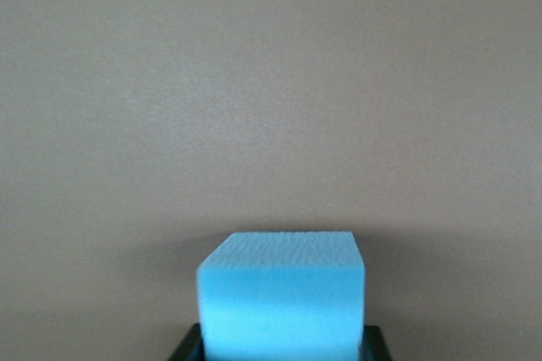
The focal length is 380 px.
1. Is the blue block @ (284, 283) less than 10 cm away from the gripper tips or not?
yep
